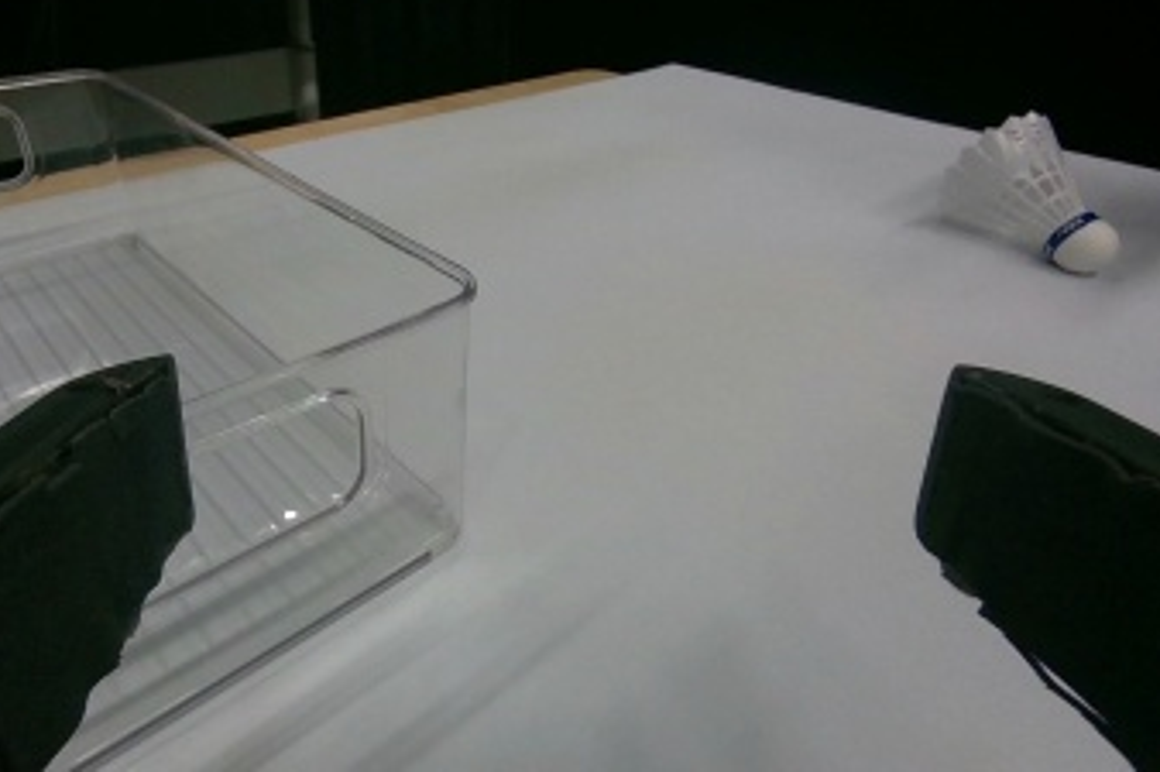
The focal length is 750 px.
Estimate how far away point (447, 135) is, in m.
0.503
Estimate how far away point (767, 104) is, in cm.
59.4
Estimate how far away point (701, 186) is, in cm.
43.9
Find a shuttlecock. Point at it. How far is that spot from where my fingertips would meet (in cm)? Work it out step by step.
Where the fingertips would meet: pixel (547, 410), depth ≈ 11.4 cm
Shuttlecock: pixel (1038, 200), depth ≈ 36.4 cm
Forward = object depth - fingertip depth = 36.4 - 11.4 = 25.0 cm
Right of the fingertips ≈ 26.3 cm
Down from the fingertips ≈ -8.6 cm
Total distance = √(forward² + right² + down²) = √(25.0² + 26.3² + (-8.6)²) = 37.3 cm
